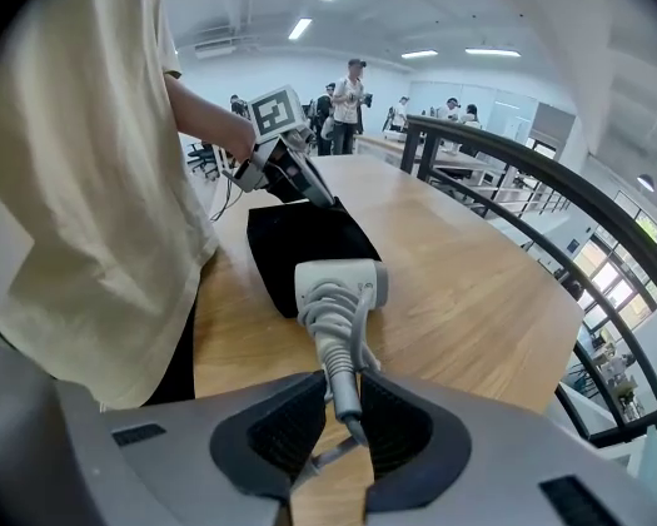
Q: depth from camera for point 198,244
Report lengths in mm. Digits only.
A: 297
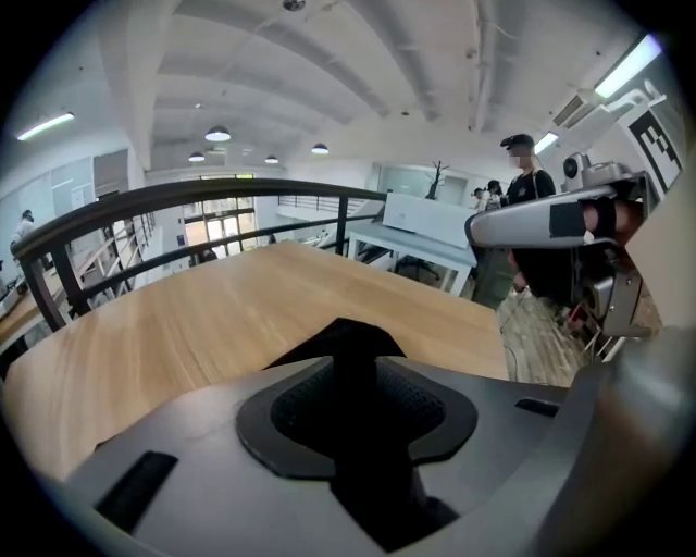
Q: depth from camera for point 258,223
Report lengths in mm. Digits only.
A: 5898
